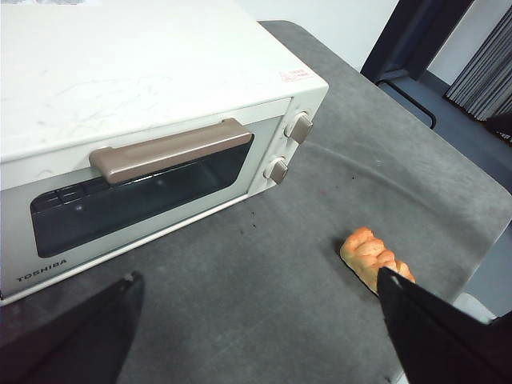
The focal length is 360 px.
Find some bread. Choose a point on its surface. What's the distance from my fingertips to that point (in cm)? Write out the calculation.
Where the fingertips would meet: pixel (264, 279), depth ~ 12.3 cm
Bread: pixel (374, 258), depth ~ 49.4 cm
Forward = object depth - fingertip depth = 49.4 - 12.3 = 37.1 cm
Right of the fingertips ~ 15.2 cm
Down from the fingertips ~ 5.9 cm
Straight-line distance = sqrt(forward**2 + right**2 + down**2) = sqrt(37.1**2 + 15.2**2 + 5.9**2) = 40.5 cm
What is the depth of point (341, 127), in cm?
78.1
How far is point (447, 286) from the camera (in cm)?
56.9
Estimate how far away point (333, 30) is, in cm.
133.1
